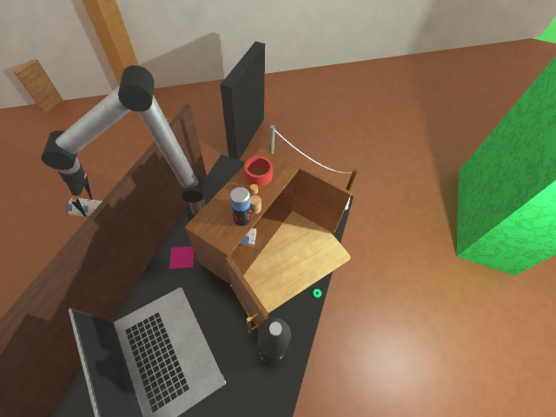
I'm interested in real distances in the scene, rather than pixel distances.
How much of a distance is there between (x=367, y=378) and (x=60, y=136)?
1.802 m

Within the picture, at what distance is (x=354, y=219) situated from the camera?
2.260 metres

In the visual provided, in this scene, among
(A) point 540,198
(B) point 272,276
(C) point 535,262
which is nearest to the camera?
(B) point 272,276

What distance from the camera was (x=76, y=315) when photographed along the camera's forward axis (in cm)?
80.7

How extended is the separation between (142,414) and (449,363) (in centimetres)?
167.4

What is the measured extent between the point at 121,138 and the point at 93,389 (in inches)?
92.27

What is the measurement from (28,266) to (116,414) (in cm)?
170.4

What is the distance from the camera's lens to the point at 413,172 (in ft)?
8.387

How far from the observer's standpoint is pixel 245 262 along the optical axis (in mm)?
1133

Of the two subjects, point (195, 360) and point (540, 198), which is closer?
point (195, 360)

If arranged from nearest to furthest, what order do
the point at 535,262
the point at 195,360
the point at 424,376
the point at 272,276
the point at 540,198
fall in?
the point at 195,360 → the point at 272,276 → the point at 540,198 → the point at 424,376 → the point at 535,262

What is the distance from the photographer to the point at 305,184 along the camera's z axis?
3.619 feet

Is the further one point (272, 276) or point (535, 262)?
point (535, 262)

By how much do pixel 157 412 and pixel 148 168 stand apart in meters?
0.798

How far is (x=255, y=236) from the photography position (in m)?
1.197

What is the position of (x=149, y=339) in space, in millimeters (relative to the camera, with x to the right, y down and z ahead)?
(-413, 422, 965)

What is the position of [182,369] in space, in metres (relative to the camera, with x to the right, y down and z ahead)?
(-0.294, 0.497, 0.924)

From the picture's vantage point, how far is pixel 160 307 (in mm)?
1022

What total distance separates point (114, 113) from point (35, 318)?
2.043 ft

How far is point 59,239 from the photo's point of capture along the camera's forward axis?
204.5 centimetres

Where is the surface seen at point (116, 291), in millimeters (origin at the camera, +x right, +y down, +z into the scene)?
(-640, 329, 1188)

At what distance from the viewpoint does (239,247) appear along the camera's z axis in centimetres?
116.8

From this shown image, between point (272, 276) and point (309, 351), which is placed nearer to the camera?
point (309, 351)
